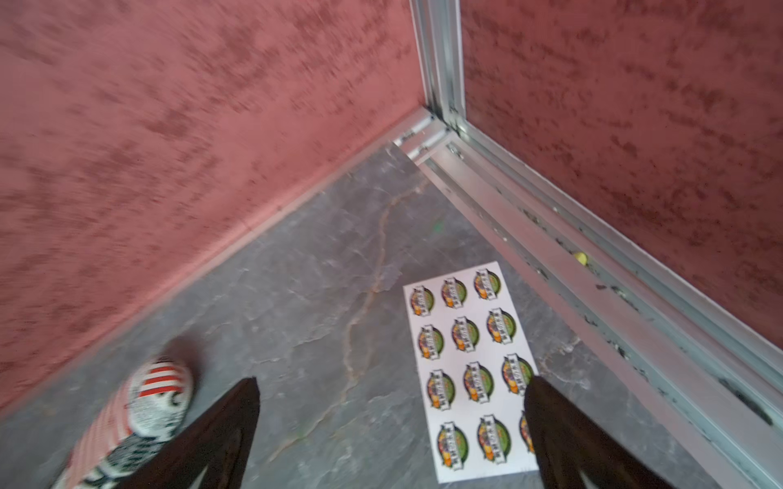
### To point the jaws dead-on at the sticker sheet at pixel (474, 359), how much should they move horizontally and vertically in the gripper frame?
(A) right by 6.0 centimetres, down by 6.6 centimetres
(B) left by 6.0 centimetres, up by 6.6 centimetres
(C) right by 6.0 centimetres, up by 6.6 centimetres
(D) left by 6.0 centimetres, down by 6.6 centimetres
A

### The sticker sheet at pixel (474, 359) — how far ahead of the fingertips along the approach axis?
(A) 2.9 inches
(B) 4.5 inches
A

